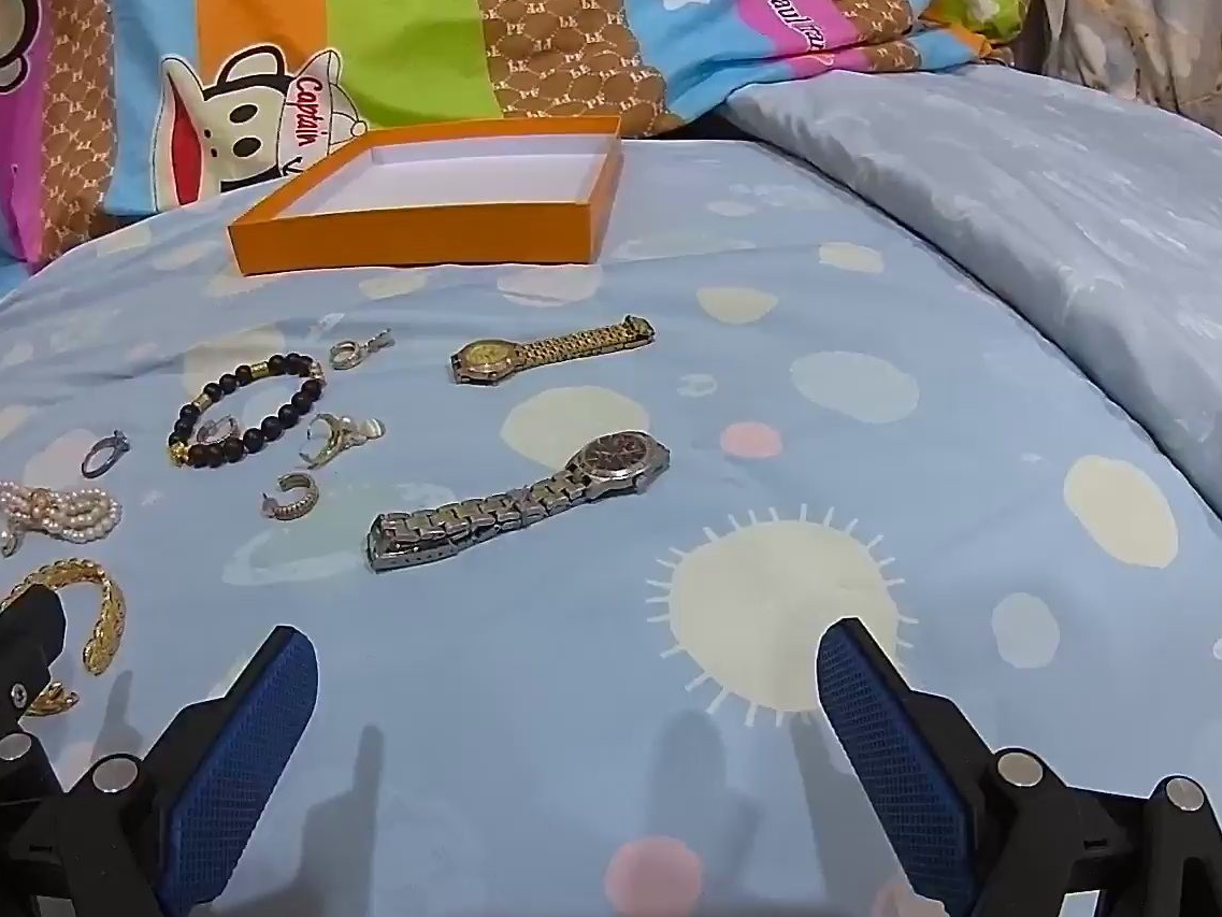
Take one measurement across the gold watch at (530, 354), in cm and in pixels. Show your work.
True size ~ 8.0 cm
Opposite edges: (452, 367), (653, 335)
Apparent size = sqrt((653 - 452)**2 + (367 - 335)**2) = 204 px
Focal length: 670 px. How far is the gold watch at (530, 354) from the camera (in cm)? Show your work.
Depth = focal length * true size / apparent size = 670 * 8.0 / 204 = 26.3 cm
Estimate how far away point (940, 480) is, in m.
0.192
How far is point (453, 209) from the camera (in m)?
0.309
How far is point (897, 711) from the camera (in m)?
0.082
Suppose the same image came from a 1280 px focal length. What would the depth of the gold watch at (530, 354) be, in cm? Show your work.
Depth = focal length * true size / apparent size = 1280 * 8.0 / 204 = 50.2 cm
